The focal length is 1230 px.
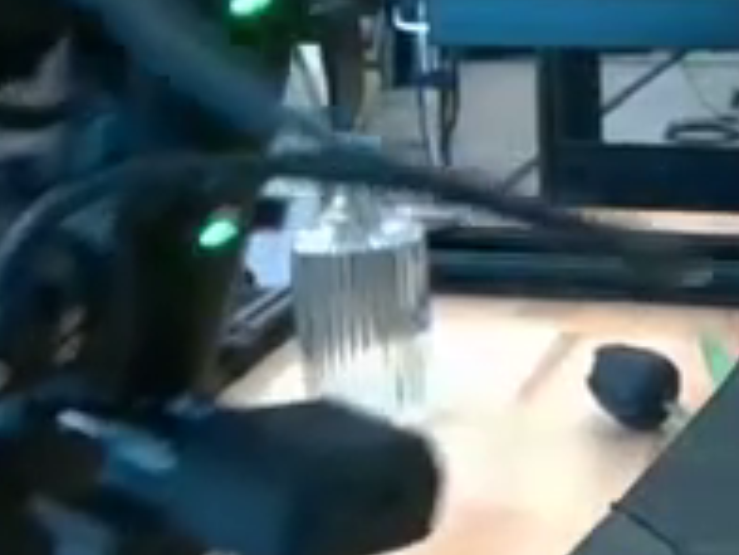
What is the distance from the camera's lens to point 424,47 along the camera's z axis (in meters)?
1.13

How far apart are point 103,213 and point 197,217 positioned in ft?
0.07

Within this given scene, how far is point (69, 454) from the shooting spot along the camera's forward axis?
31.6cm

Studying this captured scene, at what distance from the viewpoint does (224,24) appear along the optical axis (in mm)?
315

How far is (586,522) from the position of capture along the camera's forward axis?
1.522ft

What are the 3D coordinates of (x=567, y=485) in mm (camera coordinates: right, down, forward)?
(80, 83, 494)

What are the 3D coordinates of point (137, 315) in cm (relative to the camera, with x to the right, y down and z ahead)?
(-5.3, 0.8, 31.8)

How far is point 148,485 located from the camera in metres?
0.30

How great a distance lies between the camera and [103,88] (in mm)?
313

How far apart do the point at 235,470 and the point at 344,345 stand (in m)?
0.27

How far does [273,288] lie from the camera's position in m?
0.70

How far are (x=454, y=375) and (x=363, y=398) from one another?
0.07 metres

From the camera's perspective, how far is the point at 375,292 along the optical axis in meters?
0.55

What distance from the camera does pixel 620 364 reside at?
0.53 meters

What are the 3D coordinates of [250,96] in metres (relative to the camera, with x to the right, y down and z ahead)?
(-0.027, -0.044, 0.308)
